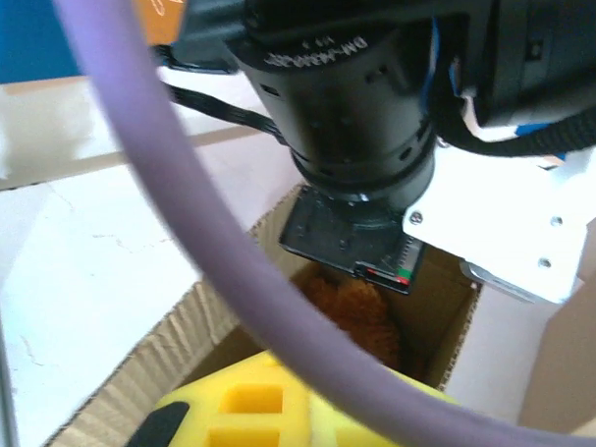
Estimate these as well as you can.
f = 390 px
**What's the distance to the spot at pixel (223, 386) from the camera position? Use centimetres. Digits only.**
7.1

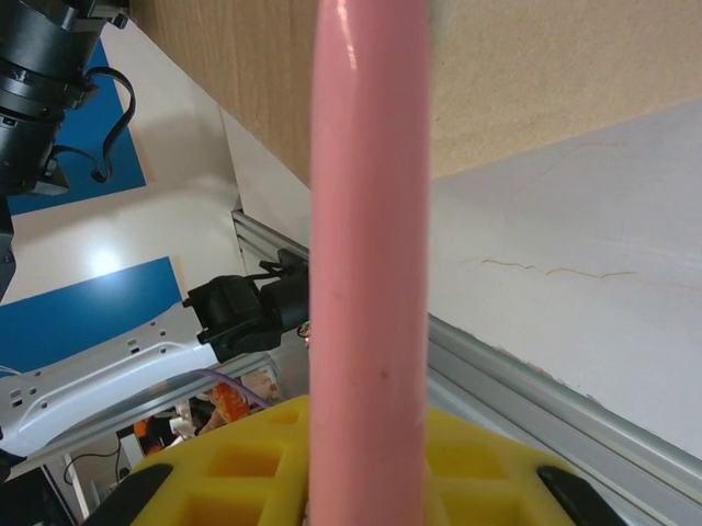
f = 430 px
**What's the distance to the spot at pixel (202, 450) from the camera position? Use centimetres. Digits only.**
6.9

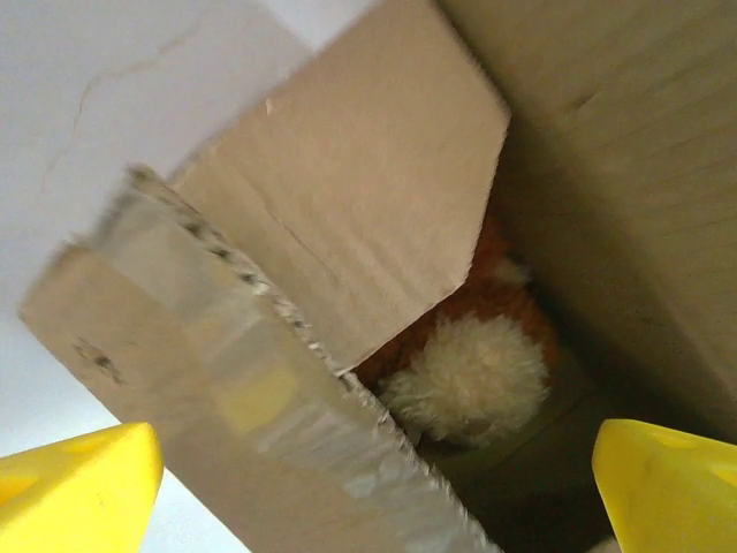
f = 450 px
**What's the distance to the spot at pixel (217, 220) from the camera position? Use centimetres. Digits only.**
11.0

